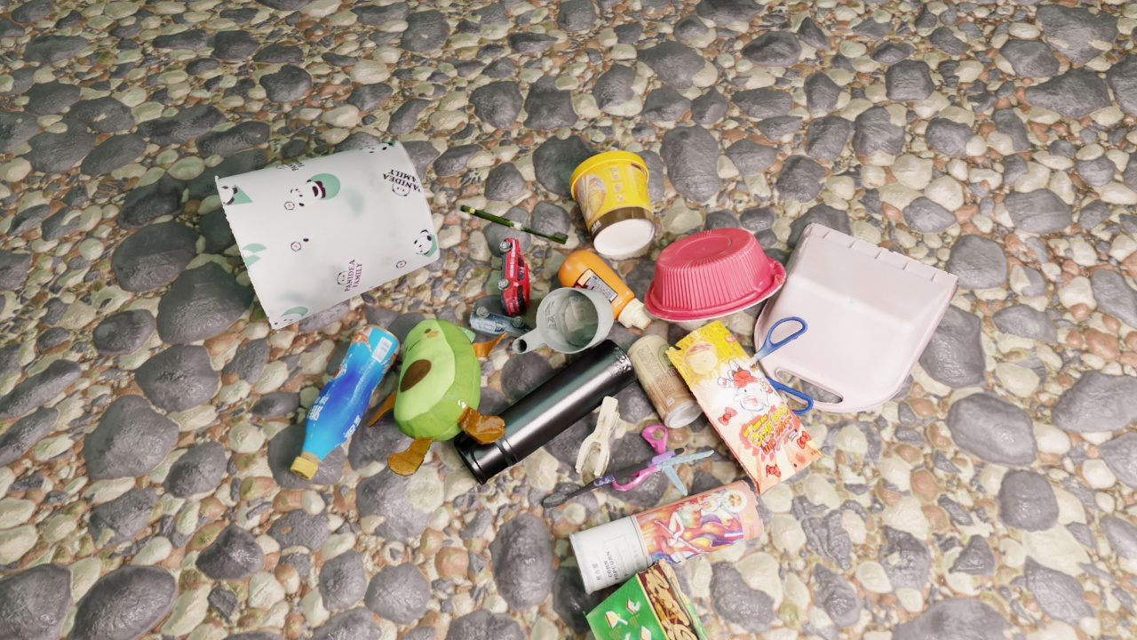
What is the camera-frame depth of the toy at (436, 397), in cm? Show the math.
Edges: (416, 324), (416, 471)
Real span across the line of sight ~ 18.9 cm
Span in the image = 471 - 324 = 147 px
Focal length ~ 820 px
Depth = focal length * real span / span in the image = 820 * 18.9 / 147 = 105.4 cm
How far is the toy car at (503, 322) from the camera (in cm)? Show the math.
Edges: (470, 314), (529, 331)
Real span across the line of sight ~ 8.6 cm
Span in the image = sqrt((529 - 470)**2 + (331 - 314)**2) = 61 px
Depth = focal length * real span / span in the image = 820 * 8.6 / 61 = 115.6 cm
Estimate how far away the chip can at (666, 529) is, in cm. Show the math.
Edges: (577, 564), (757, 503)
Real span across the line of sight ~ 21.9 cm
Span in the image = sqrt((757 - 577)**2 + (564 - 503)**2) = 190 px
Depth = focal length * real span / span in the image = 820 * 21.9 / 190 = 94.5 cm
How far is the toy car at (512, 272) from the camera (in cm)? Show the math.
Edges: (513, 238), (513, 316)
Real span across the line of sight ~ 11.4 cm
Span in the image = 316 - 238 = 78 px
Depth = focal length * real span / span in the image = 820 * 11.4 / 78 = 119.8 cm
